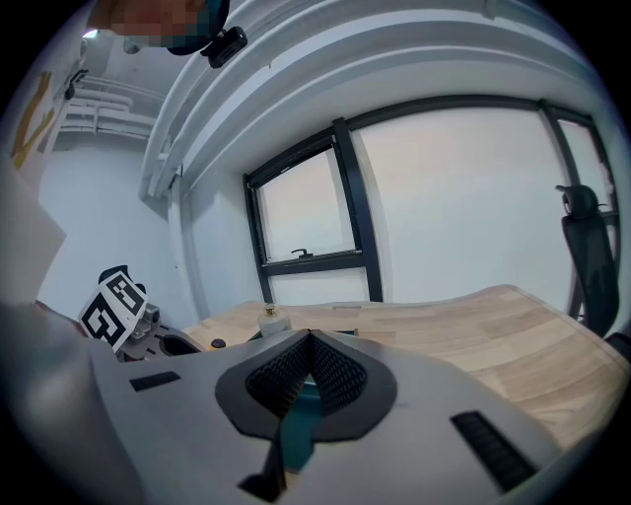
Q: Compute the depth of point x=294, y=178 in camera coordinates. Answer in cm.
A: 97.1 centimetres.
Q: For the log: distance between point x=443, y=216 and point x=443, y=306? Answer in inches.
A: 20.1 inches.
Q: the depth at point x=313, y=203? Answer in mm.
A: 942 millimetres.
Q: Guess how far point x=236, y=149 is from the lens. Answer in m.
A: 0.810 metres.
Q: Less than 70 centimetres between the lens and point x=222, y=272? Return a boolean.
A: False
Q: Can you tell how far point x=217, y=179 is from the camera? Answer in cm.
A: 92.2 centimetres.
